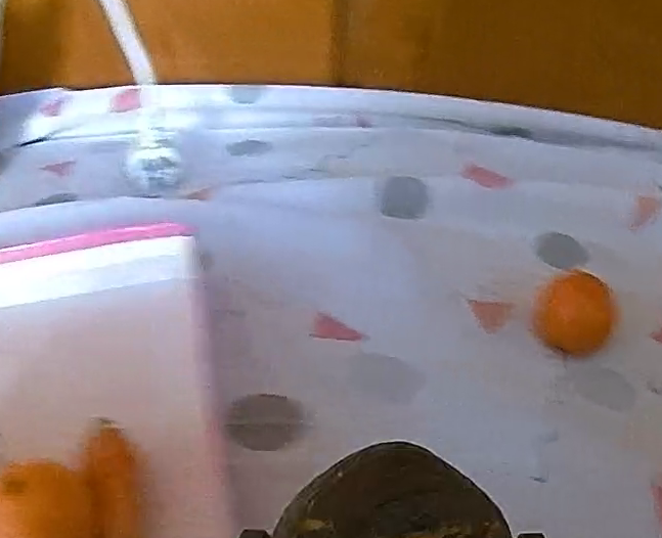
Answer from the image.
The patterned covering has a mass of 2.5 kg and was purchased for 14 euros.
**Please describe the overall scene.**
A pale covering patterned with grey spots and reddish triangles is spread out in front of a brown background. A round orange object rests on the right, while a pink-edged container on the left holds more orange items. A dark, rounded part, probably belonging to the gripper, is visible at the bottom edge.

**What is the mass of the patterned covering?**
The mass of the patterned covering is 2.5 kg.

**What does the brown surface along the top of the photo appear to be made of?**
It appears to be made of wood.

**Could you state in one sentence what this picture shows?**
The picture shows a patterned, light-coloured surface with a round orange object on one side and a pink-edged container holding orange items on the other.

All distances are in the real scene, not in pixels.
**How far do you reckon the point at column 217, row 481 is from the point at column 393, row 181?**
approximately 219 millimeters

